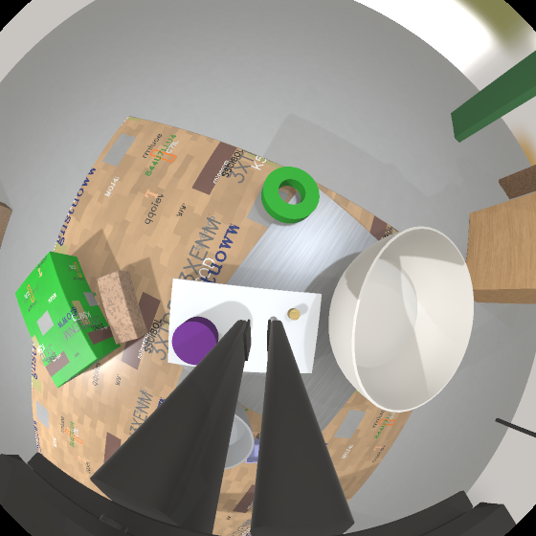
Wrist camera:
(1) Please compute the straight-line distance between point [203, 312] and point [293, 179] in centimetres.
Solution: approx. 17.6 centimeters
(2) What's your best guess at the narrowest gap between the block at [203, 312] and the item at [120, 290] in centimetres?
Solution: approx. 3.6 centimeters
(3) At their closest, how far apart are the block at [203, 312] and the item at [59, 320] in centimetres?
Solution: approx. 7.3 centimeters
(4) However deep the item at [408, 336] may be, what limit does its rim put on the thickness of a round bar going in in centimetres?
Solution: approx. 18.9 centimeters
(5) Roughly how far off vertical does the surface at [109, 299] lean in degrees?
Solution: approx. 90 degrees
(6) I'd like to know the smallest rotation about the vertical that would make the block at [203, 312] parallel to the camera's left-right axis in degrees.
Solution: approx. 6 degrees
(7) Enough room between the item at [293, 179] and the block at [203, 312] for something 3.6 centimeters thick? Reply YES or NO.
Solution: YES
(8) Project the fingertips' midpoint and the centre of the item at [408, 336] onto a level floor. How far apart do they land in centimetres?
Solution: approx. 17.4 centimeters
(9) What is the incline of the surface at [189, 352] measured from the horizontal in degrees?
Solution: approx. 0 degrees
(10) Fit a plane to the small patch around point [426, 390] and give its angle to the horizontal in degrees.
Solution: approx. 88 degrees
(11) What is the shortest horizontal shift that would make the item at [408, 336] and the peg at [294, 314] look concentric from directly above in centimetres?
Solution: approx. 13.1 centimeters
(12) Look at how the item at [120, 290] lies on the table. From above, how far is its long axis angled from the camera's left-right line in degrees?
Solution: approx. 72 degrees
